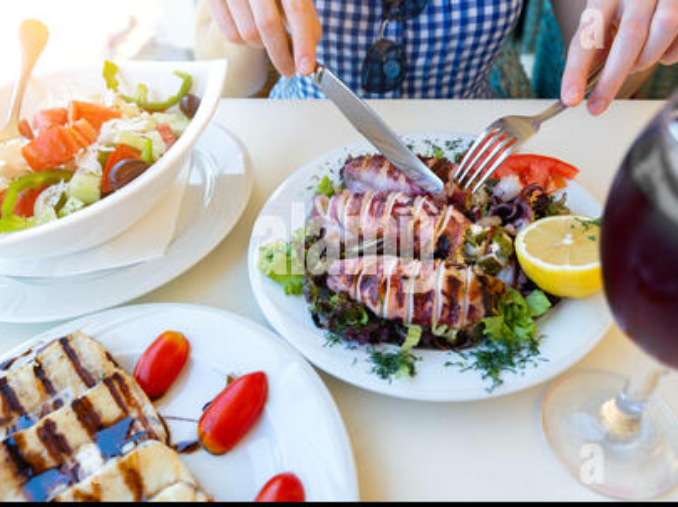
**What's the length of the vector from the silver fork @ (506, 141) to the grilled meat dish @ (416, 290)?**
15.9 cm

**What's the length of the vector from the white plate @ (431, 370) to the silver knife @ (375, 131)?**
21.4 cm

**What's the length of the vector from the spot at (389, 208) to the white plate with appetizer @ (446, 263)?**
8.3 cm

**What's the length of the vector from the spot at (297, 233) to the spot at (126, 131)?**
16.9 cm

